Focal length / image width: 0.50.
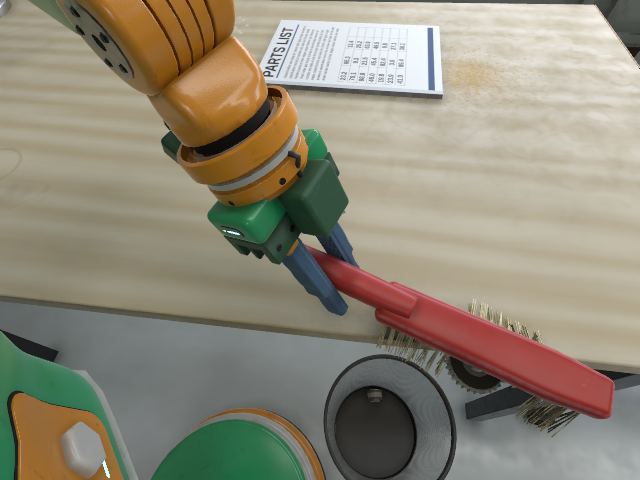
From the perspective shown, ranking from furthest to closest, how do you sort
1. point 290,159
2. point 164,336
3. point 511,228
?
point 164,336 → point 511,228 → point 290,159

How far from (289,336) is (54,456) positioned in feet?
2.949

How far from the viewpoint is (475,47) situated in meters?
0.573

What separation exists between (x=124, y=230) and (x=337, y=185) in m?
0.306

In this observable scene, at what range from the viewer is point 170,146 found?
228 millimetres

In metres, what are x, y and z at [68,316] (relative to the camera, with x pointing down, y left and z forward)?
(0.257, 0.845, 1.109)

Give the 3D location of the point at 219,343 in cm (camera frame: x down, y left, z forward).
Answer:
(32.6, 31.7, 104.1)

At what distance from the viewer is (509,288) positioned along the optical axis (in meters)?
0.328

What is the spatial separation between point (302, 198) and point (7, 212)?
442 mm

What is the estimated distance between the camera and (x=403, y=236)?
14.43 inches

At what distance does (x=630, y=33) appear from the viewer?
1.614 meters

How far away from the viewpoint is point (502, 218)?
37.5 centimetres

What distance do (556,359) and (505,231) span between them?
0.170 meters

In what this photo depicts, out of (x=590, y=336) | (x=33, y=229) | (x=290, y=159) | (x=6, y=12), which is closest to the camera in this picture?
(x=290, y=159)

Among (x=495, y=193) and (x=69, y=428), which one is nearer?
(x=69, y=428)

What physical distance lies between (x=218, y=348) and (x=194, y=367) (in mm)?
85

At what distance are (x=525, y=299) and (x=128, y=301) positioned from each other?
1.296 ft

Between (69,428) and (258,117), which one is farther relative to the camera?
(69,428)

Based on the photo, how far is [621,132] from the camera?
444mm

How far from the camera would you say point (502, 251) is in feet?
1.154

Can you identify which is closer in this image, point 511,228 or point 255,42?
point 511,228

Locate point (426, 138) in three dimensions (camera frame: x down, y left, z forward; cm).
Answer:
(-13.9, -14.6, 45.2)

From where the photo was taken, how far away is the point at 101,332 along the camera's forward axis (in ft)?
3.527
